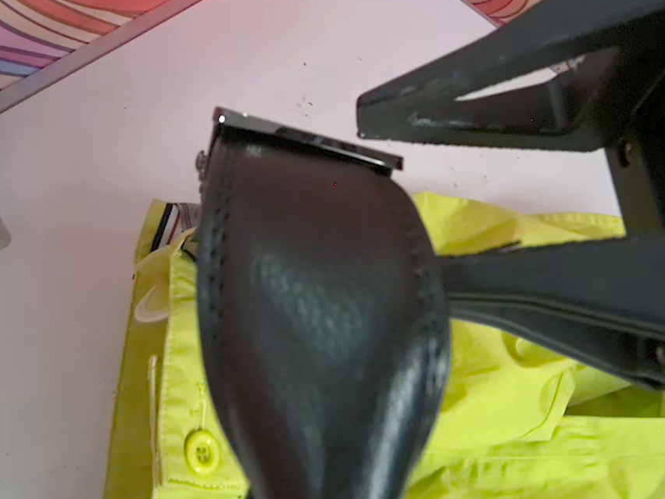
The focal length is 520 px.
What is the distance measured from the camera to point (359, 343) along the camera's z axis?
0.247 feet

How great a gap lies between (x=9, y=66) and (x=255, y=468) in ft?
1.855

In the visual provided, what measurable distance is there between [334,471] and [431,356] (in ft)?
0.064

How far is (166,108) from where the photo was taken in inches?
21.00

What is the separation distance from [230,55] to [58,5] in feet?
0.602

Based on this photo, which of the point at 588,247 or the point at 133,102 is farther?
the point at 133,102

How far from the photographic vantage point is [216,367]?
0.248 ft

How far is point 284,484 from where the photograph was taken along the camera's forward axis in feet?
0.226

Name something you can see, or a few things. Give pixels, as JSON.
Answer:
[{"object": "matching button", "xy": [203, 446]}]

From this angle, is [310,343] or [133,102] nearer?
[310,343]

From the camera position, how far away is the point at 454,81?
0.116 meters

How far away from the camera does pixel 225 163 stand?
0.094m

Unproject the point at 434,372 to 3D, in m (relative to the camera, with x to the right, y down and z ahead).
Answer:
(0.014, 0.015, 0.077)

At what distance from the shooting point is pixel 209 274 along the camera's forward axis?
79 mm

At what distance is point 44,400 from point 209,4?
1.441 feet

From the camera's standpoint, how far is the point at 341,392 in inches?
2.84

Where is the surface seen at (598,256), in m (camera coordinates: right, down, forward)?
(0.049, 0.001, 0.100)
